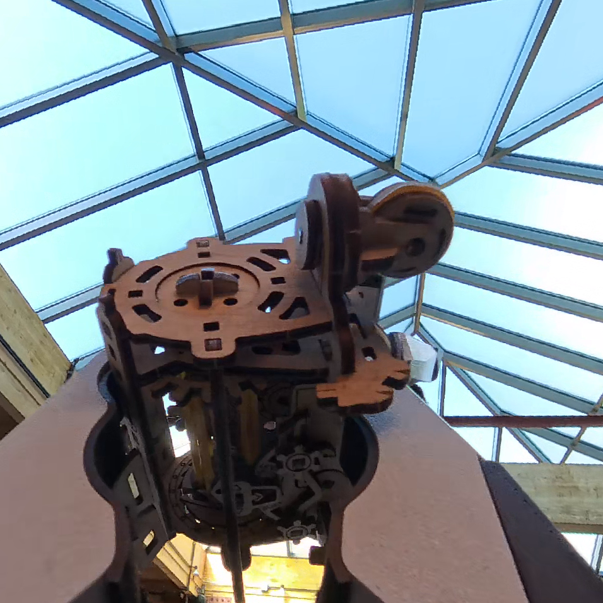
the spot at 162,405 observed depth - 11.5 cm
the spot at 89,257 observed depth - 458.9 cm
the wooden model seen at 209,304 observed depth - 11.2 cm
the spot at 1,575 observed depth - 6.0 cm
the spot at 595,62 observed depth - 436.1 cm
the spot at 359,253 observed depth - 10.4 cm
